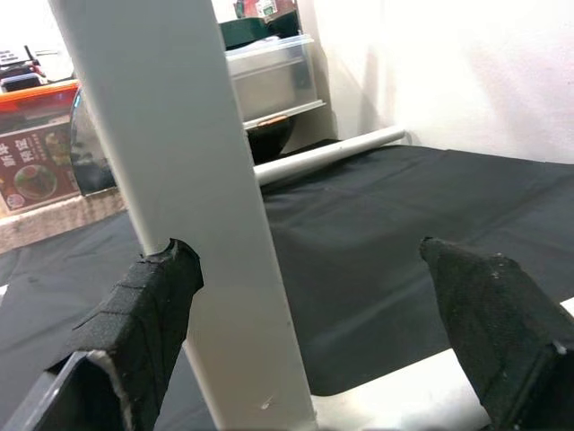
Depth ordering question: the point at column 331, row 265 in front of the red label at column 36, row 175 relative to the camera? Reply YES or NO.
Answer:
YES.
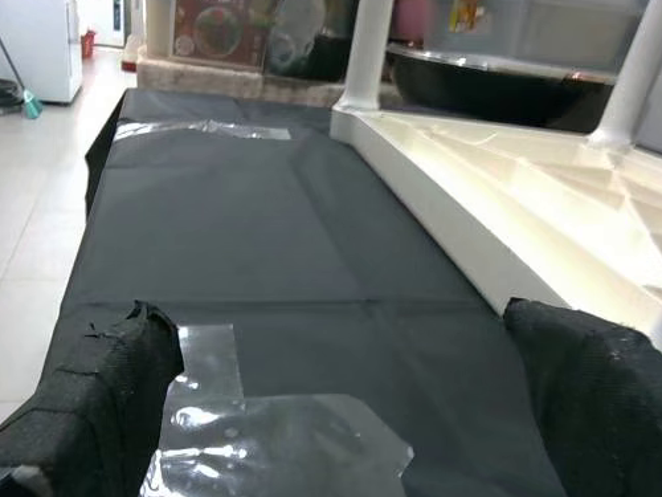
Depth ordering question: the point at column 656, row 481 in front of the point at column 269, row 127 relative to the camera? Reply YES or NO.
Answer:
YES.
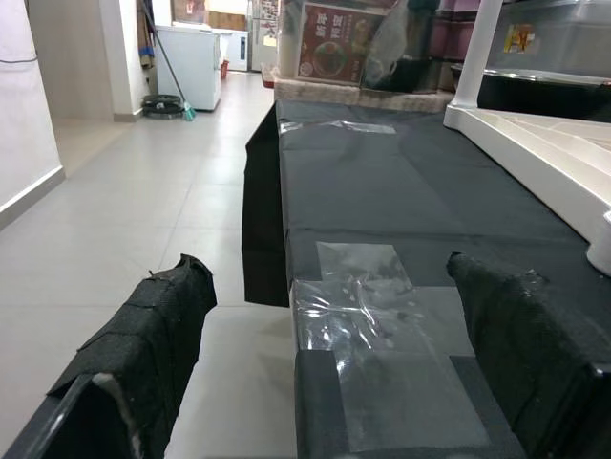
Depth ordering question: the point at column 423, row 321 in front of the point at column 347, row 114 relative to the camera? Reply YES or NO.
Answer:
YES.
